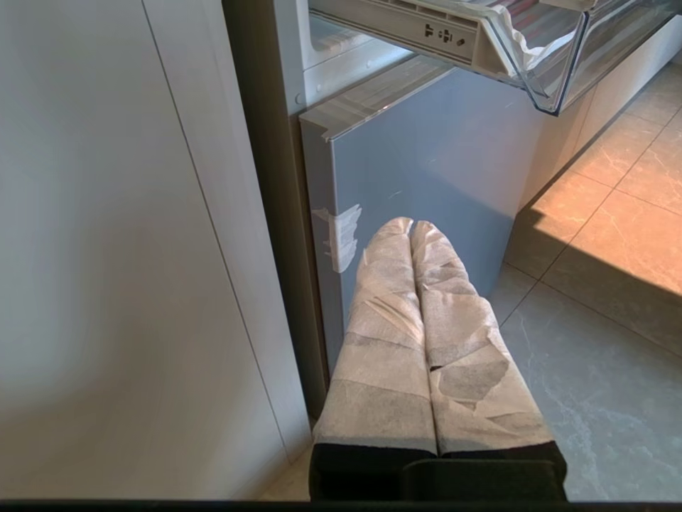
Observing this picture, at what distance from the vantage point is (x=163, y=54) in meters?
0.369

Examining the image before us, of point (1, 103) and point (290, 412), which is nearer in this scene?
point (1, 103)

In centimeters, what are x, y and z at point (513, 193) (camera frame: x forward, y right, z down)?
(99.3, 37.1, -13.5)

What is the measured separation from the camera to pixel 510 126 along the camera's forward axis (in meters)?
0.787

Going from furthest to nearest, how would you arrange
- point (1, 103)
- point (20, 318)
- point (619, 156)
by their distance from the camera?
point (619, 156) → point (20, 318) → point (1, 103)

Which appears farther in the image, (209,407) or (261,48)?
(209,407)

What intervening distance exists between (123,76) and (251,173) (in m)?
0.169

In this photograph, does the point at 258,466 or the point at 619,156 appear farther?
the point at 619,156

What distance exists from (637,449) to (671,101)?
5.531ft

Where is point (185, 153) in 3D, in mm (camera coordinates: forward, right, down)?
(427, -141, -92)

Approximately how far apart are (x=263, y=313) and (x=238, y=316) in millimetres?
48

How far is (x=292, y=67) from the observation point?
455 millimetres

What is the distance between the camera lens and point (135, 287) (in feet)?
1.507

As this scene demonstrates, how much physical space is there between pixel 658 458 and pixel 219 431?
3.069 ft

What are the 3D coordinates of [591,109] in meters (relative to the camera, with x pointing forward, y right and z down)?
(1.459, 0.800, -0.469)

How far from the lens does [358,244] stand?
585 mm

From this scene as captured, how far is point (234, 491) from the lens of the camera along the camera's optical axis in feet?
2.757

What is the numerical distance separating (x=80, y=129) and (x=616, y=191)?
1.693m

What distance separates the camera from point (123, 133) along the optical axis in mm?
376

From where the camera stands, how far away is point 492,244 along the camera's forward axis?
1.049 meters

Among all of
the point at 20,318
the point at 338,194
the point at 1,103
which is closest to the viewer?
the point at 1,103

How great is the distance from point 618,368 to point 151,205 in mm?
1158

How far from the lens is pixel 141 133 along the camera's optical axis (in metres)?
0.387
